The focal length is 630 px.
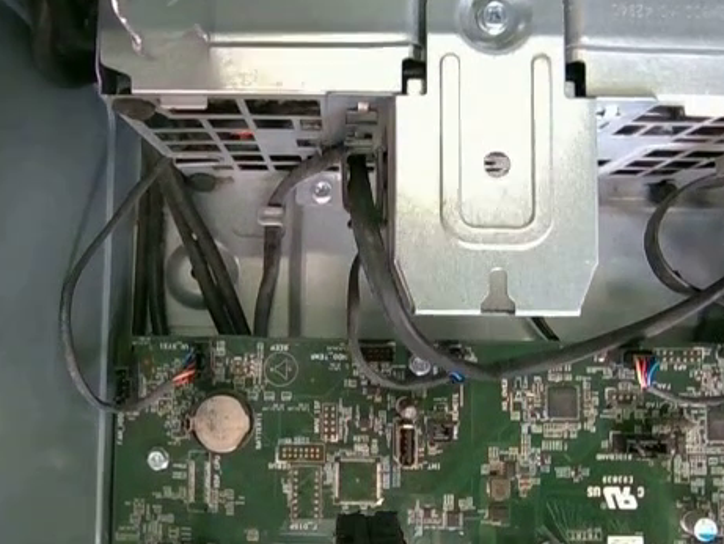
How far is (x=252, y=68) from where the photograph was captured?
15.2cm

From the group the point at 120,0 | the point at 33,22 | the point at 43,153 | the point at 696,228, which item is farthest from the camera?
the point at 696,228

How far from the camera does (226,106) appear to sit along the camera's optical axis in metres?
0.161

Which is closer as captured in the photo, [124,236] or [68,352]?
[68,352]

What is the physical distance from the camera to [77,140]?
0.195 meters

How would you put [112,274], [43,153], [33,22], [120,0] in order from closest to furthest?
[120,0], [33,22], [43,153], [112,274]

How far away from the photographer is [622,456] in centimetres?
22.7

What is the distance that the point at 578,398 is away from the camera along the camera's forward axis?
22.8 centimetres

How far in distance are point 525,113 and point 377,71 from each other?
0.037 metres

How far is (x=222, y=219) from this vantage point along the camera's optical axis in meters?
0.244

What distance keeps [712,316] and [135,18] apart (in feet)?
0.763

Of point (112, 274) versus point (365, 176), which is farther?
point (112, 274)

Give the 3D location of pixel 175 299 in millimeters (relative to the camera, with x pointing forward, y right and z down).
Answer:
(241, -73, 11)

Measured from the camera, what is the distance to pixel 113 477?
220 millimetres

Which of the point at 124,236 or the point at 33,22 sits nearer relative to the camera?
the point at 33,22

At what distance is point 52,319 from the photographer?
0.587 feet

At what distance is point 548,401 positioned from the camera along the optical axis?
0.227 meters

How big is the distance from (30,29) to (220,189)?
0.308ft

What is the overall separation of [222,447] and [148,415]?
0.100 ft

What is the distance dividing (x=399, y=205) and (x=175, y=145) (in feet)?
0.295

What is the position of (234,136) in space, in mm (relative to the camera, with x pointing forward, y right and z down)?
(190, -39, -42)

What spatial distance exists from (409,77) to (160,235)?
0.422 feet

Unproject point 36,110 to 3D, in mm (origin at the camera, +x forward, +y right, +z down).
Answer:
(169, -91, -45)
